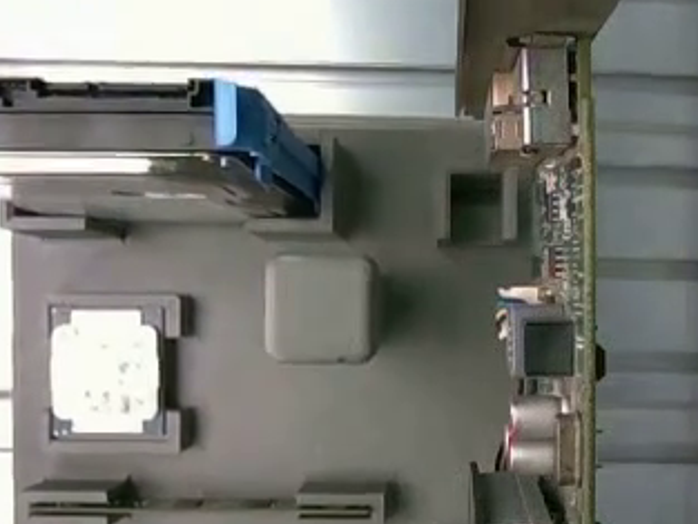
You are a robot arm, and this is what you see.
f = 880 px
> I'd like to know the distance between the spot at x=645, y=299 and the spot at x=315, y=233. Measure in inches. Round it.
6in
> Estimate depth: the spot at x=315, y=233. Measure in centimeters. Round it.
35cm
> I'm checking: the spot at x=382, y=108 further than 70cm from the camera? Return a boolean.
false
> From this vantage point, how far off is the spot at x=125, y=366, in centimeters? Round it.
37cm
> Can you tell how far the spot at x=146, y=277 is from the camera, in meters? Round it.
0.38m
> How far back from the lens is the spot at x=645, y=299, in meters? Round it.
0.36m
